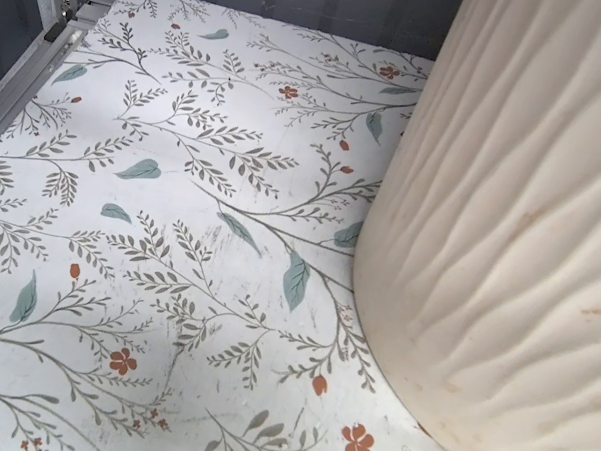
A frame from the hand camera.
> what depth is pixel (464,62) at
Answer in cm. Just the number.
18.5
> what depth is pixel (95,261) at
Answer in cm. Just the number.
24.9
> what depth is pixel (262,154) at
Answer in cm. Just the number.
33.5
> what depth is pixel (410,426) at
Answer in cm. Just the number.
24.4
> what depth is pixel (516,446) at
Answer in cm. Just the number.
20.4
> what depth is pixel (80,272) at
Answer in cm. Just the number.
24.2
